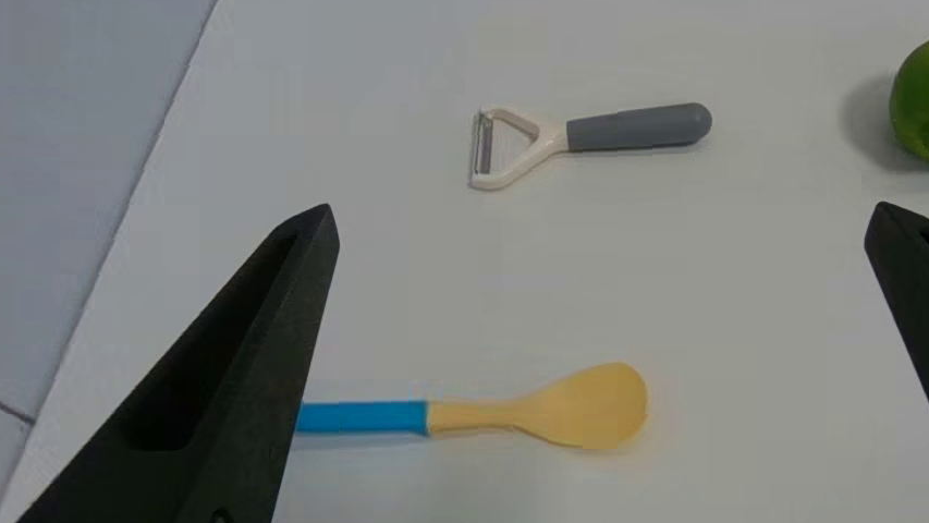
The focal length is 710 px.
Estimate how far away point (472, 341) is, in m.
0.359
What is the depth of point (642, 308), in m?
0.361
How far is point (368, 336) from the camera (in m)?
0.366
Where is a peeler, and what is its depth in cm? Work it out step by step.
Location: (657, 126)
Edges: (473, 149), (690, 144)
Apparent size = √((690 - 473)² + (149 - 144)²) = 217 px
Physical size ≈ 13.2 cm
Depth = focal length × physical size / apparent size = 710 × 13.2 / 217 = 43.2 cm
